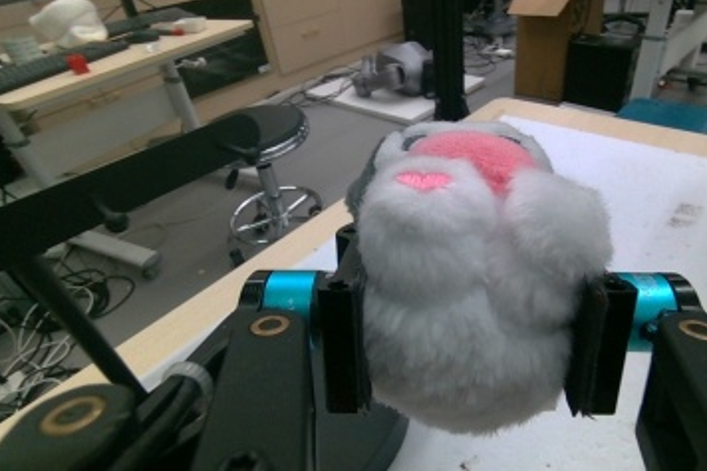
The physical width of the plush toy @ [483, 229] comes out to 5 cm.
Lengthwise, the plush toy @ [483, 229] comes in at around 7 cm.
